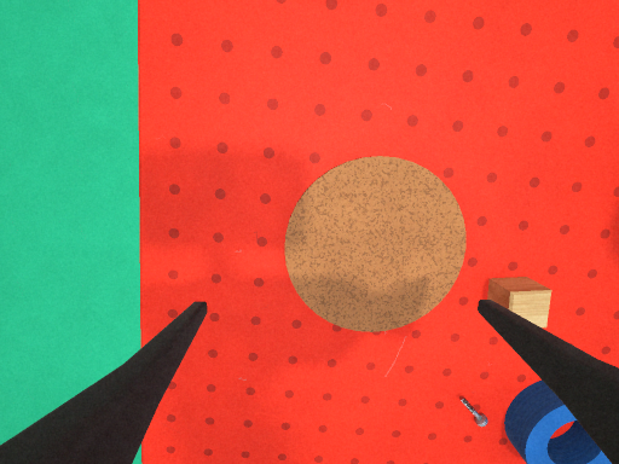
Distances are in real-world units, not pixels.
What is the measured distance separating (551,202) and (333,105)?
4.86 inches

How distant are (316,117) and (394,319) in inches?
4.45

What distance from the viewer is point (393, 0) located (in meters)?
0.14

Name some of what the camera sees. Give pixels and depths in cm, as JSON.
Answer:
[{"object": "bolt", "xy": [479, 416], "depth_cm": 19.0}, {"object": "coaster", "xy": [375, 243], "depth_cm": 16.5}, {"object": "block", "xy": [521, 297], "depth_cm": 15.6}]

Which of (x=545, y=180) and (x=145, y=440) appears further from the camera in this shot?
(x=145, y=440)

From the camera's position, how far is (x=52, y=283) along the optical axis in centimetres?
115.6

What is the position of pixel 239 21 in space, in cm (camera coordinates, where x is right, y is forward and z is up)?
(-3.1, 14.5, 9.5)

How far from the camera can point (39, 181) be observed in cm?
107.6

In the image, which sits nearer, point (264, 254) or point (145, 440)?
point (264, 254)

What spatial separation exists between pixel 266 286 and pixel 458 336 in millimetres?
112

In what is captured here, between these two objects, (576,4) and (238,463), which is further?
(238,463)

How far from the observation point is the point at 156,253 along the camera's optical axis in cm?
16.8

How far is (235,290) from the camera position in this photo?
0.17 m

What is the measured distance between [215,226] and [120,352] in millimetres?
1333

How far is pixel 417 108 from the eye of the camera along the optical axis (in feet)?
0.51

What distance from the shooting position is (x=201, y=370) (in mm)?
184

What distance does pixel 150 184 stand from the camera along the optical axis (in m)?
0.16

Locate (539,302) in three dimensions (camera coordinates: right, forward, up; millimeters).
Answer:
(112, 157, -34)
